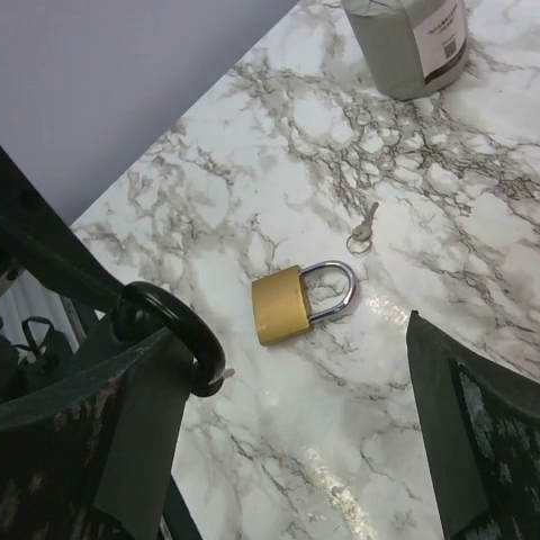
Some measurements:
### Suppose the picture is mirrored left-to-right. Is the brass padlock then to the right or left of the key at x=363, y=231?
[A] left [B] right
[B]

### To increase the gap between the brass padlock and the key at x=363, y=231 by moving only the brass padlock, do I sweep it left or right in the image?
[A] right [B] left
[B]

